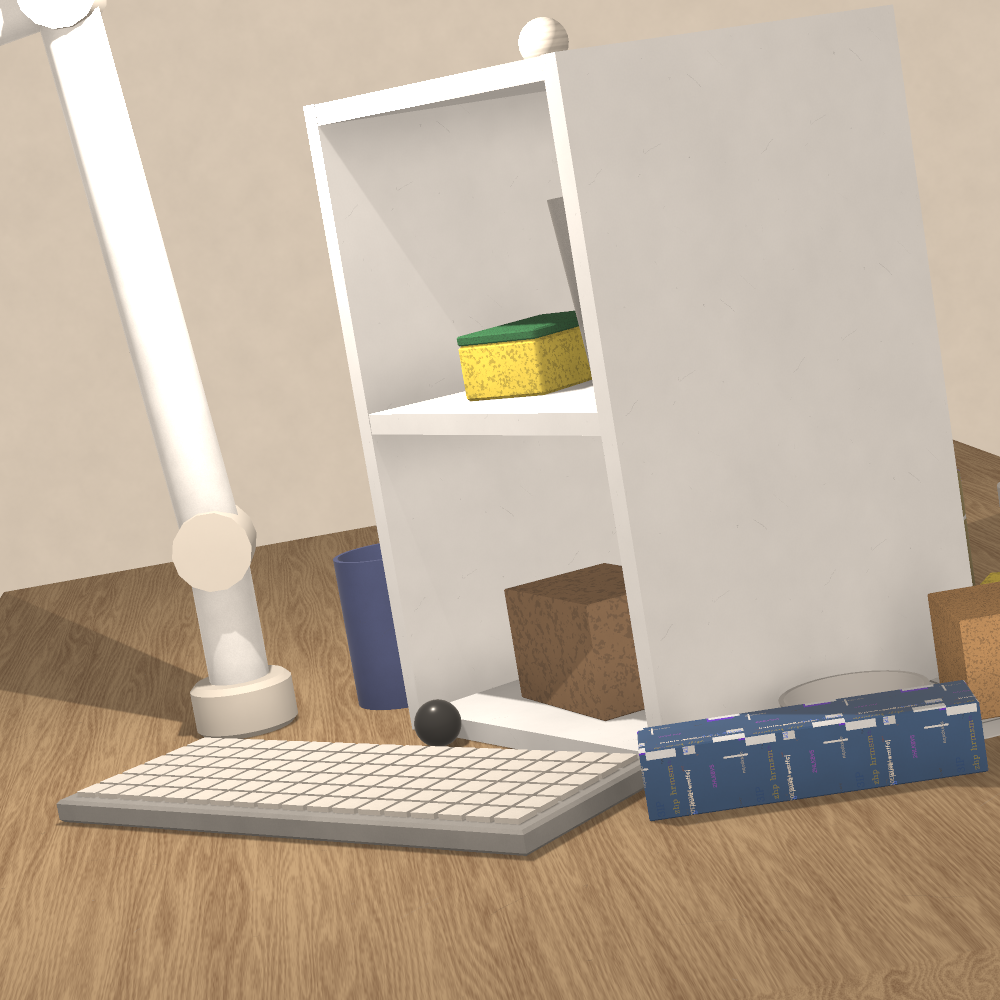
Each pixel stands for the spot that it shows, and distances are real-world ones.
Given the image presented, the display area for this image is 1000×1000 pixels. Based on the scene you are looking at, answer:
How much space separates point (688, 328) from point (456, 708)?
303 millimetres

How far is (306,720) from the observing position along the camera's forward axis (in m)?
1.570

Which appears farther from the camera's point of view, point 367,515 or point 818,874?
point 367,515

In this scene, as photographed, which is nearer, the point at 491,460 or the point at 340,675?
the point at 491,460

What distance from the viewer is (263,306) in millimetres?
3888

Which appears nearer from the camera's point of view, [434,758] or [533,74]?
[533,74]

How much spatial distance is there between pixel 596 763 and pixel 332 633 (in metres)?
0.599

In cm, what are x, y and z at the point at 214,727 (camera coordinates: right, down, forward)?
(-19.1, 15.2, 154.9)

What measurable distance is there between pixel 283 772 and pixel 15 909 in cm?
19.1

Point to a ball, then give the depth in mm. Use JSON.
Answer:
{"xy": [542, 37], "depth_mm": 1452}

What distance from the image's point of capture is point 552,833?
1.203 m

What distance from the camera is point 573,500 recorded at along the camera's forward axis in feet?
5.082

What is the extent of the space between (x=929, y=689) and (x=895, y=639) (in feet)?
0.489

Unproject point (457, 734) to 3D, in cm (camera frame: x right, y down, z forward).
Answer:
(-2.6, 14.5, 143.4)

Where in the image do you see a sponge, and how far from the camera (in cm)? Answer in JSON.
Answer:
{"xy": [524, 358], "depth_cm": 139.5}

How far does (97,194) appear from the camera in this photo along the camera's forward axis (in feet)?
4.943

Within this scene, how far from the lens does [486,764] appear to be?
1.312m

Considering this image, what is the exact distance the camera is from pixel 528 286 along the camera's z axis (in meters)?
1.523

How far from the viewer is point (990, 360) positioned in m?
3.938
